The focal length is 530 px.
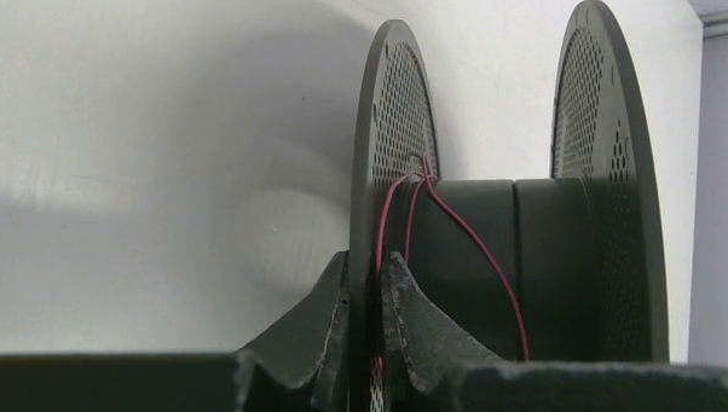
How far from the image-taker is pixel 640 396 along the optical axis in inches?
1.23

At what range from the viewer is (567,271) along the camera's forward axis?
15.4cm

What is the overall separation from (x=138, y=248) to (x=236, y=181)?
0.046m

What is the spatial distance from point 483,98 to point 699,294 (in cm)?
57.3

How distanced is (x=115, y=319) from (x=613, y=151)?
166mm

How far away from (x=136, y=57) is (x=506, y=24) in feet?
0.832

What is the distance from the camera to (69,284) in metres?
0.171

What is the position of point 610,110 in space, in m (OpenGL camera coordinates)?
(0.065, 0.025, -0.136)

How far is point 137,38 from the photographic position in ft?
0.611

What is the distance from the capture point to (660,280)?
0.113 meters

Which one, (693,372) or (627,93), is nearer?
(693,372)

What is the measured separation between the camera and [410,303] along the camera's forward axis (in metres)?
0.101

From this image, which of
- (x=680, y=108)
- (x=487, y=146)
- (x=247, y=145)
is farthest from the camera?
(x=680, y=108)

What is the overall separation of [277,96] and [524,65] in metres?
0.215

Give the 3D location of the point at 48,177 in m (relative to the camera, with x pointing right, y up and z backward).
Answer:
(-0.100, 0.009, -0.167)

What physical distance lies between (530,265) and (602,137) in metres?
0.044

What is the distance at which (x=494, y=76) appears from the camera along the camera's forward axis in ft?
1.125

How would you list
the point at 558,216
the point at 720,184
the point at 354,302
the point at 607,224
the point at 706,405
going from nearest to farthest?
the point at 706,405, the point at 354,302, the point at 607,224, the point at 558,216, the point at 720,184

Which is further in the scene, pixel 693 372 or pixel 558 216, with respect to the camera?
pixel 558 216

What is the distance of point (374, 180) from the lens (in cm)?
13.3

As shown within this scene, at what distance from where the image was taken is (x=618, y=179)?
0.131 m

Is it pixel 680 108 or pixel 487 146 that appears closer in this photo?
pixel 487 146

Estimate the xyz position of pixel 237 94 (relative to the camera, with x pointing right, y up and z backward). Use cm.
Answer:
(-5.1, 4.5, -21.3)
